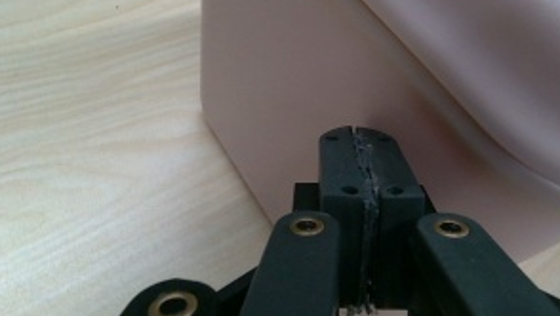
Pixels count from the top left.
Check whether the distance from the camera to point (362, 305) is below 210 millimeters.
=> Yes
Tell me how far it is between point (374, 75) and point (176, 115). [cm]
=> 14.9 centimeters
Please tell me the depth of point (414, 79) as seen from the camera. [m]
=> 0.084 meters
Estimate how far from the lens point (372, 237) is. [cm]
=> 8.1 centimeters
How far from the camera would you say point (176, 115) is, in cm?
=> 22.1 centimeters
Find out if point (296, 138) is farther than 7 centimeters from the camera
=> Yes
